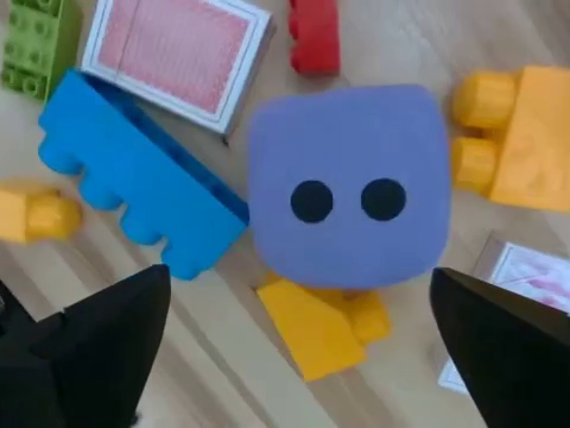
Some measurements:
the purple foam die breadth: 8 cm
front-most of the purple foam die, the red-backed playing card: The purple foam die
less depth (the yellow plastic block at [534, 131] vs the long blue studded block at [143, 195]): The yellow plastic block
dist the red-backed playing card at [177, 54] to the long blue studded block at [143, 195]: 8 cm
